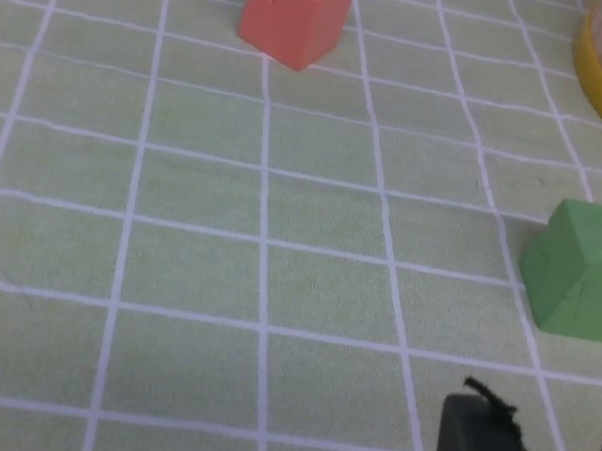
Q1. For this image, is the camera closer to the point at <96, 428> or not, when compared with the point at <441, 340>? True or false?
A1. True

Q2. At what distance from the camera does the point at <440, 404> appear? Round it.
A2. About 26 centimetres

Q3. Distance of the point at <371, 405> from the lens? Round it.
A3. About 25 centimetres

